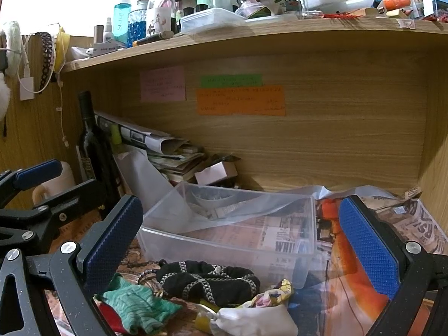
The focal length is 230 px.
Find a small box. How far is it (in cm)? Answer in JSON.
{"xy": [220, 171], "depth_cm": 48.2}
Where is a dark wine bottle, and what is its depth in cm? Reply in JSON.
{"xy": [99, 165], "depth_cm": 39.9}
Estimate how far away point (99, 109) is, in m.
0.536
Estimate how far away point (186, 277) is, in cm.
23.8
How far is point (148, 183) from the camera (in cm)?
45.2
